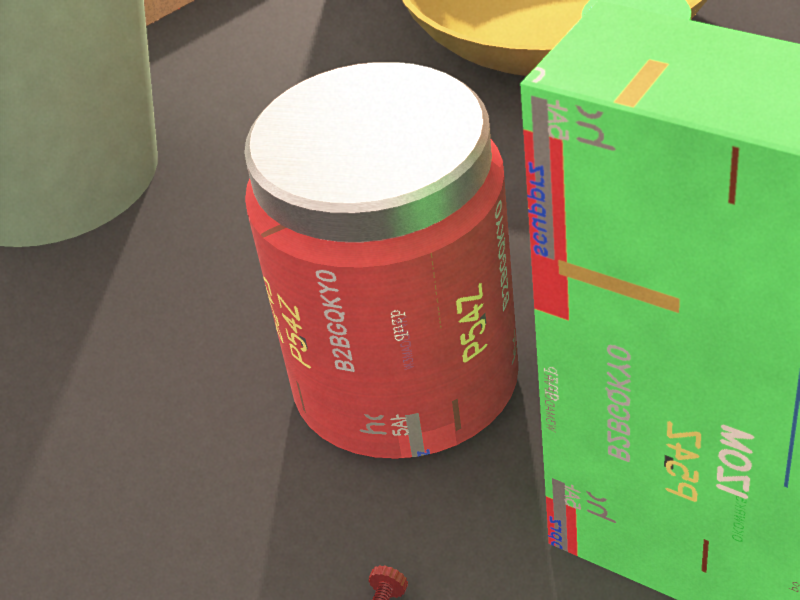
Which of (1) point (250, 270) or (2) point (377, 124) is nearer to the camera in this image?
(2) point (377, 124)

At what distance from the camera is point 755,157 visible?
0.903 feet

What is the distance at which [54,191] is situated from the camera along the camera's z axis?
1.763ft

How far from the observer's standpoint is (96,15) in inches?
19.57

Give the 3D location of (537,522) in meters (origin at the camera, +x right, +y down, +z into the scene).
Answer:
(0.044, 0.072, 0.425)

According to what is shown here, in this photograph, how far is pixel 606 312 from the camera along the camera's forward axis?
332 mm

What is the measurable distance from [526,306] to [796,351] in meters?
0.20

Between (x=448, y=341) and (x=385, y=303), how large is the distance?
29 millimetres

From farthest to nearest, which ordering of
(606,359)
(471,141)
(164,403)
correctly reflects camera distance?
(164,403) > (471,141) > (606,359)

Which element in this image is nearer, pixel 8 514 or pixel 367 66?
pixel 367 66

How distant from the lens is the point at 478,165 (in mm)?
388

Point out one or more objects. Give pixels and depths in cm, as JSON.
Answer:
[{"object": "jar", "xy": [386, 256], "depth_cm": 38.4}]

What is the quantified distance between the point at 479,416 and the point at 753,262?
0.17 metres

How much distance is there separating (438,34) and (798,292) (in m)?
0.32

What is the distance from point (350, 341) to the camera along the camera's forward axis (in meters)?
0.41

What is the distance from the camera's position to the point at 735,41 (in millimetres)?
300

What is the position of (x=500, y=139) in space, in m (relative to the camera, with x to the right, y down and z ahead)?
(0.044, -0.070, 0.576)

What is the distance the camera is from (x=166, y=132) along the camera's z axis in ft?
2.00
